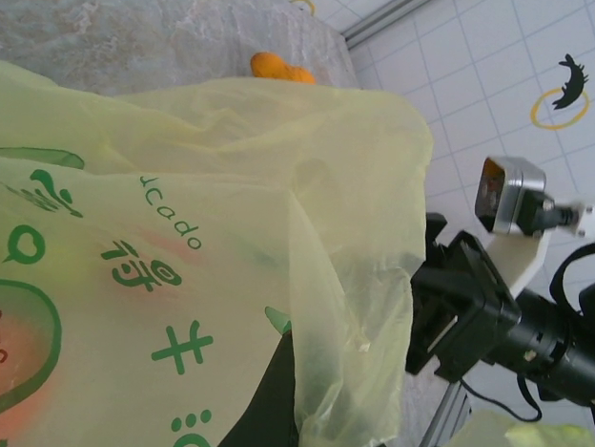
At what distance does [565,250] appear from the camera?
0.629 meters

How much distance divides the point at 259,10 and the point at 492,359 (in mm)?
492

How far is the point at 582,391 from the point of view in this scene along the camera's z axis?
0.237 m

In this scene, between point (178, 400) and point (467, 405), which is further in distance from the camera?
point (467, 405)

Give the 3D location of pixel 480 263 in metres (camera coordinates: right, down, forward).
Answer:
(0.113, 0.024, 0.230)

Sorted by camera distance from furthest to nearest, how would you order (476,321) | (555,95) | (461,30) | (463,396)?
(463,396) → (461,30) → (555,95) → (476,321)

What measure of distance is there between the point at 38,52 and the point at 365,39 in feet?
2.166

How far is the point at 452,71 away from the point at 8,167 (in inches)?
28.28

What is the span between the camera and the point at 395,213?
0.185 meters

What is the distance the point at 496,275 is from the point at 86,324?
239mm

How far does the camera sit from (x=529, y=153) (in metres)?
0.643

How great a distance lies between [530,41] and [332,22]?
349 mm

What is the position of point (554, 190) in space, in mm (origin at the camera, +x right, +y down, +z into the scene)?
(437, -56, 632)

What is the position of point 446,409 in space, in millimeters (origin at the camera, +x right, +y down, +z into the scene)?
(264, 327, 654)

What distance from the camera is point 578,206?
206mm

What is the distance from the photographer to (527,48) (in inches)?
24.72

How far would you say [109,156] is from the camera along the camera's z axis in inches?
8.76

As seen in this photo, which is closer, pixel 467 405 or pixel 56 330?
pixel 56 330

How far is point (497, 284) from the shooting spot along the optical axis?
212 millimetres

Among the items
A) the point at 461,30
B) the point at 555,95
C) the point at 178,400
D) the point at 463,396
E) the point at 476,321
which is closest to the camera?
the point at 476,321

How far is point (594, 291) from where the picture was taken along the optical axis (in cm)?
23.2

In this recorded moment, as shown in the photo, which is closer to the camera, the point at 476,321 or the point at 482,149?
the point at 476,321

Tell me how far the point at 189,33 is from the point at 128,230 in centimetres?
27.0
